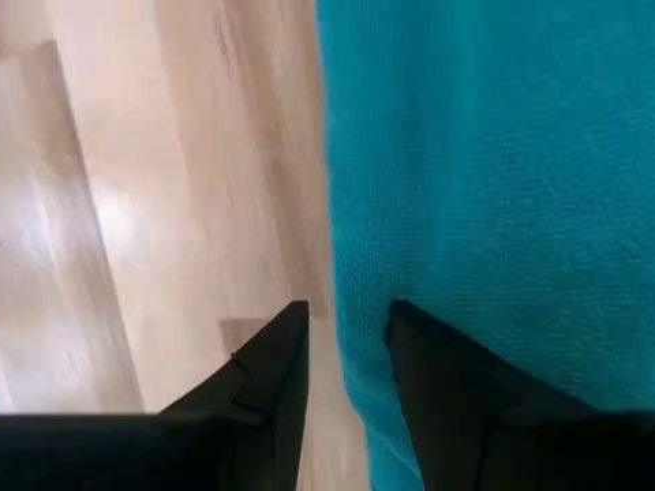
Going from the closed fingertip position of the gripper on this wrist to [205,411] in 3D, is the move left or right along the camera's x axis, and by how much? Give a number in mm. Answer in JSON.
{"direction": "left", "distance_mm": 22}

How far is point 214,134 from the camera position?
14.0 cm

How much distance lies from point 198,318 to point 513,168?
0.376ft

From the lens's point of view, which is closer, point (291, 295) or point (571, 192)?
point (571, 192)

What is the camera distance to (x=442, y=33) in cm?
10.2

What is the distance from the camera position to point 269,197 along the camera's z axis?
0.453ft

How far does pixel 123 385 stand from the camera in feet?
0.591

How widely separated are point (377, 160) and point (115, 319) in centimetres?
12.7

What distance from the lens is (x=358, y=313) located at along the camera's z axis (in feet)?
0.403

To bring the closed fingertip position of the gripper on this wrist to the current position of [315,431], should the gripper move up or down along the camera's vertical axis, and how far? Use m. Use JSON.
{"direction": "down", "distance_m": 0.045}

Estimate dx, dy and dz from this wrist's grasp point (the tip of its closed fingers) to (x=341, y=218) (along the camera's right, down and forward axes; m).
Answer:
(-0.003, -0.026, 0.011)

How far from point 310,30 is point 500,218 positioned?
7.2 centimetres

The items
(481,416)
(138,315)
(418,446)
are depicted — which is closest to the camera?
(481,416)

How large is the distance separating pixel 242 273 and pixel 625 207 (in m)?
0.108

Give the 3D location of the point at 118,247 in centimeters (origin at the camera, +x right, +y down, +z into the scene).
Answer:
(-8.0, 0.1, 16.5)

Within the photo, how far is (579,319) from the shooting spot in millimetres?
103

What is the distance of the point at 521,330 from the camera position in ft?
0.353

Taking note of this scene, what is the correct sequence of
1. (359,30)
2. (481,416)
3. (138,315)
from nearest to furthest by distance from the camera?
(481,416), (359,30), (138,315)

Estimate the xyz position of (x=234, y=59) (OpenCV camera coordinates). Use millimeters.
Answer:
(-28, -57, 133)

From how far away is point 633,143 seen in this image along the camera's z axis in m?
0.094

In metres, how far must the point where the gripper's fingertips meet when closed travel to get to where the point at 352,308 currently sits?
0.014

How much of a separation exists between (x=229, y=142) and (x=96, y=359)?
0.376 feet

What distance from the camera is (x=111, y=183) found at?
0.160 metres

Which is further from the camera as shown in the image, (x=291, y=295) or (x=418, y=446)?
(x=291, y=295)

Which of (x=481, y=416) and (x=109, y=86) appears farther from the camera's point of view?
(x=109, y=86)

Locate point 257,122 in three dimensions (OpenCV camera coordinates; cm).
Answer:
(-2.2, -3.8, 13.4)
